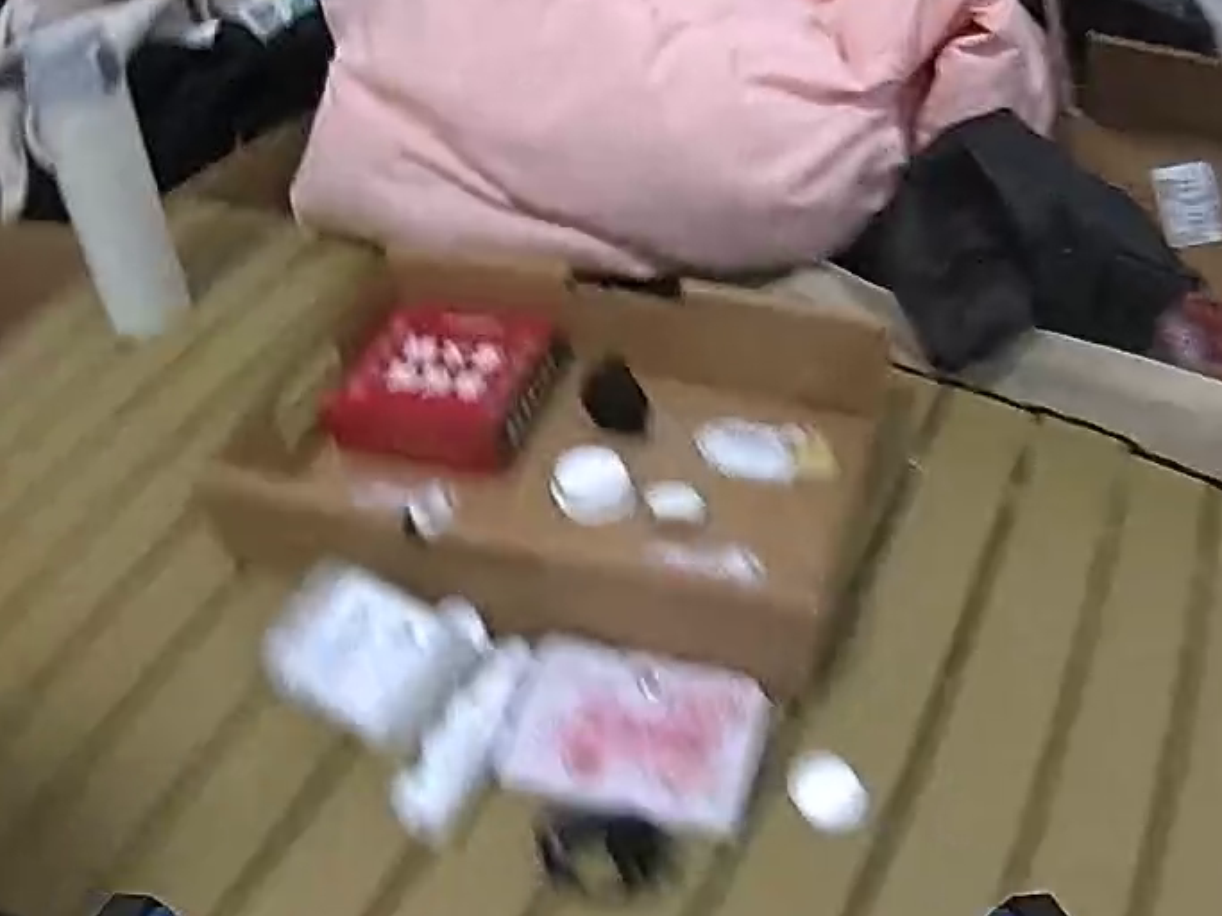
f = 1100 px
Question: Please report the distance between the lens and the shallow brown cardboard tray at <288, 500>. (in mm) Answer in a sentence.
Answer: From the lens, the shallow brown cardboard tray at <288, 500> is about 510 millimeters away.

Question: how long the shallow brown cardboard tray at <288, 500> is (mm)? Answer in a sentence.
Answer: In the real world, the longest dimension of the shallow brown cardboard tray at <288, 500> is about 334 millimeters.

